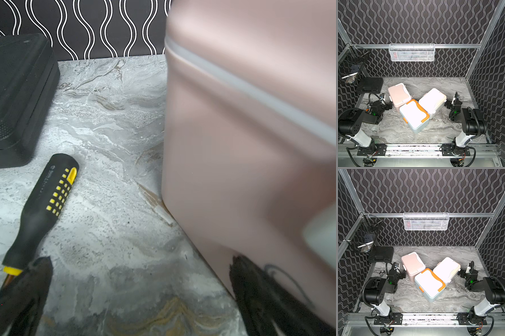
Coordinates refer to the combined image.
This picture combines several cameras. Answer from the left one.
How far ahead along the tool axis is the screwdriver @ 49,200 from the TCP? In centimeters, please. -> 6.2 cm.
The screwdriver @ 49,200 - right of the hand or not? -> No.
